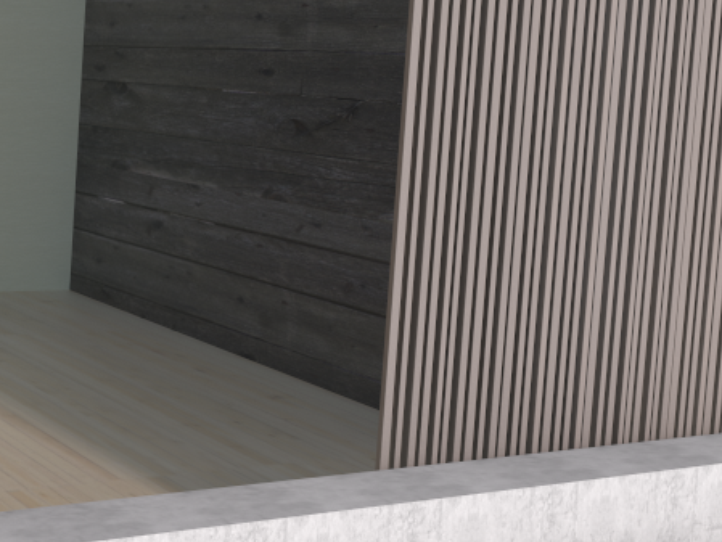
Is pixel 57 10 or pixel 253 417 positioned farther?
pixel 57 10

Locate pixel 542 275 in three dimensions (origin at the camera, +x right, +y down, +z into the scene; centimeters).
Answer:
(37, 1, 299)

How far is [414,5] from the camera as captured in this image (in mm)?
2681

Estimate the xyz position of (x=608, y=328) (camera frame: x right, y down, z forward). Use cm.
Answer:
(52, 12, 310)

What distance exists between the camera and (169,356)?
496cm

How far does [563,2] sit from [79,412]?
1.92 m

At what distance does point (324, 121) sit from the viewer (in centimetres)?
462

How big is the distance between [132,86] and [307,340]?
61.9 inches

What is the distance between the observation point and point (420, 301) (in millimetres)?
2792

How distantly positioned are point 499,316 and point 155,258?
113 inches

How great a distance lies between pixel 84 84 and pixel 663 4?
11.6 ft

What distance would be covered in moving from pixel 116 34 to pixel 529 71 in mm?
3286

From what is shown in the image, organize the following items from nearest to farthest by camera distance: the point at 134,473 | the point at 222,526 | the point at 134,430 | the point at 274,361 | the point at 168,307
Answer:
the point at 222,526 → the point at 134,473 → the point at 134,430 → the point at 274,361 → the point at 168,307

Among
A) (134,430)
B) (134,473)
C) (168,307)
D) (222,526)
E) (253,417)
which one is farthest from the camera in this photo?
(168,307)

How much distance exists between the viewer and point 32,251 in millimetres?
6082

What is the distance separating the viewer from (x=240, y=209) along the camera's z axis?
5047 mm

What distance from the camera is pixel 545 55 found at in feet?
9.46

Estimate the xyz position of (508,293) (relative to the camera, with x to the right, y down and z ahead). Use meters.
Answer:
(0.30, 0.04, 2.94)

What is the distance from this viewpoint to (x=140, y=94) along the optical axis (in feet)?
18.5

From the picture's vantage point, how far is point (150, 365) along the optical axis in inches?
188

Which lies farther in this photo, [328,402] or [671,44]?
[328,402]

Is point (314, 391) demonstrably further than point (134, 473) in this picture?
Yes

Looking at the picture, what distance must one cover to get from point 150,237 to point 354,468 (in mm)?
2129
